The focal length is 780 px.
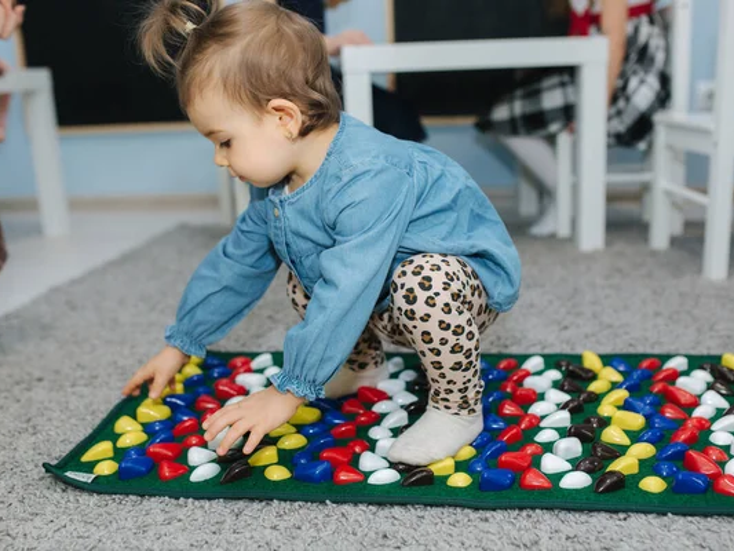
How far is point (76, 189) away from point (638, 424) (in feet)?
8.29

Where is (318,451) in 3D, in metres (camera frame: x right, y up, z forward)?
(-0.06, -0.20, 0.90)

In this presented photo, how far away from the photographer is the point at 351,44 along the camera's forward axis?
1.77 meters

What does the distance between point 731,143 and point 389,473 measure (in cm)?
108

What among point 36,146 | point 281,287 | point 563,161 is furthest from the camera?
point 36,146

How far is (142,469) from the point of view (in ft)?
2.82

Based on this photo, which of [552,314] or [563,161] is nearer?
[552,314]

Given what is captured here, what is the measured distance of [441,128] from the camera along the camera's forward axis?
2590 mm

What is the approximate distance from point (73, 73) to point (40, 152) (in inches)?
19.3

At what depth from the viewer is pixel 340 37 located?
181 centimetres

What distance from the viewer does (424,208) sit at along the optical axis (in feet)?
2.89

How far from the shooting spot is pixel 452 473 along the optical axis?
0.84 metres

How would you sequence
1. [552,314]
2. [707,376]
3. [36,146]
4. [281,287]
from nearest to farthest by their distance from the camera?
[707,376] < [552,314] < [281,287] < [36,146]

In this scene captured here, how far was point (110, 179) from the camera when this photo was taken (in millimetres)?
2913

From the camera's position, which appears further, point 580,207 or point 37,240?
point 37,240

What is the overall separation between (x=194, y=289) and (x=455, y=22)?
1.76 m

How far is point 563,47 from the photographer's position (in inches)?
69.9

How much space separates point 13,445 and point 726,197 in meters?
1.36

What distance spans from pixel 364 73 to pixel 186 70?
96 cm

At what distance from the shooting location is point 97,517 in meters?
0.79

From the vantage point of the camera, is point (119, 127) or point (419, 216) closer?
point (419, 216)

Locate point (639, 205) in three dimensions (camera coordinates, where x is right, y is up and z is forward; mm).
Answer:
(890, 227, 2532)

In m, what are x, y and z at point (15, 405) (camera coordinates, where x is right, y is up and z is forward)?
(-0.49, -0.18, 1.10)
